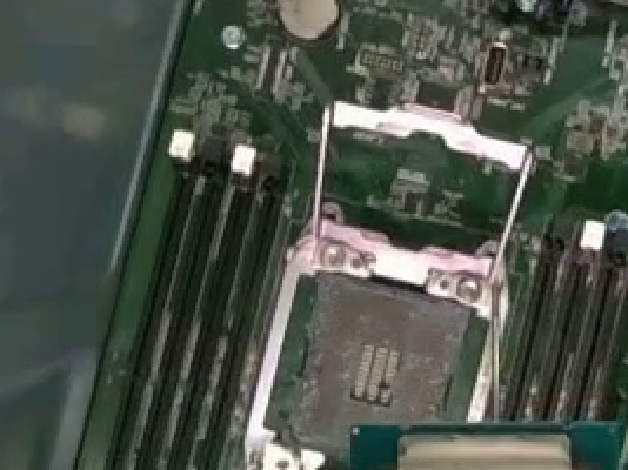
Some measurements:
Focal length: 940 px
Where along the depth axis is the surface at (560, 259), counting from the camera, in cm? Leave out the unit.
30.2
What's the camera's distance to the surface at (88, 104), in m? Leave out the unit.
0.266
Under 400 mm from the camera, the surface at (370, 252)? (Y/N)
Y.
